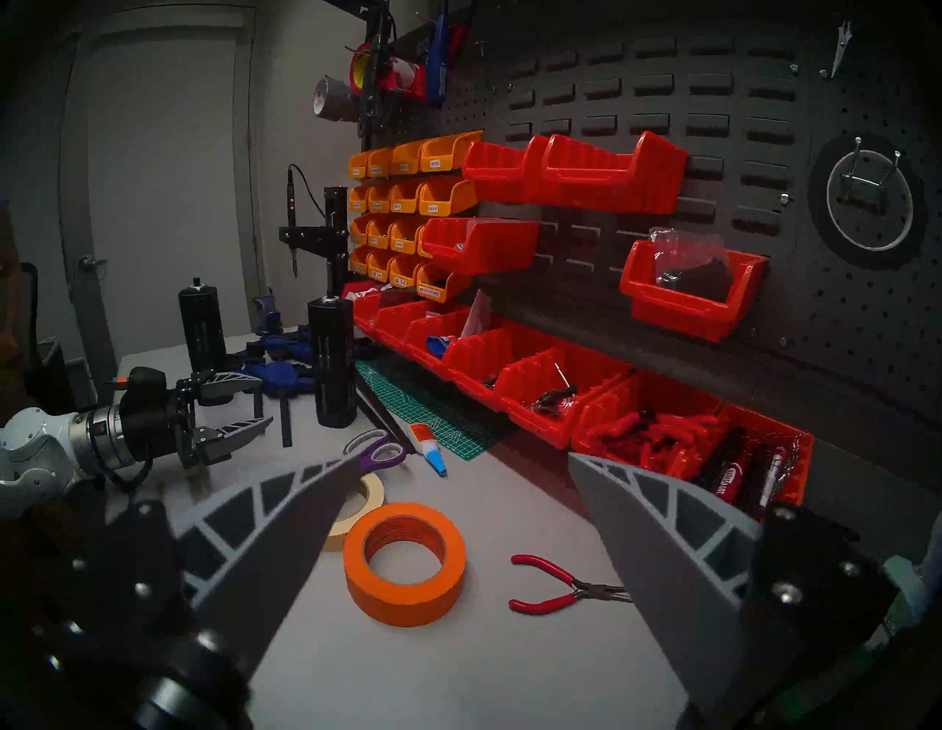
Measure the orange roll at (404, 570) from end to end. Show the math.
True size ≈ 11.8 cm
Endpoints: (404, 502), (404, 627)
Apparent size = 627 - 502 = 125 px
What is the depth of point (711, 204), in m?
0.375
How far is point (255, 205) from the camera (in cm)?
203.6
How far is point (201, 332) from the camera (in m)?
0.528
